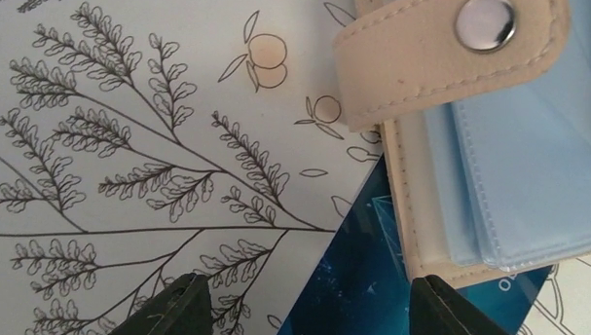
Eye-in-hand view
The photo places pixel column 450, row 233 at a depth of 98 millimetres.
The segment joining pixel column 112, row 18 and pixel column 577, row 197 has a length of 118 millimetres.
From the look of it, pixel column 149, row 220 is 101 millimetres from the camera.
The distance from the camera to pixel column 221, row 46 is 101 millimetres.
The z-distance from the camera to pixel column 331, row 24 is 103 millimetres.
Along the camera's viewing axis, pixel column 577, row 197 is 97 millimetres out.
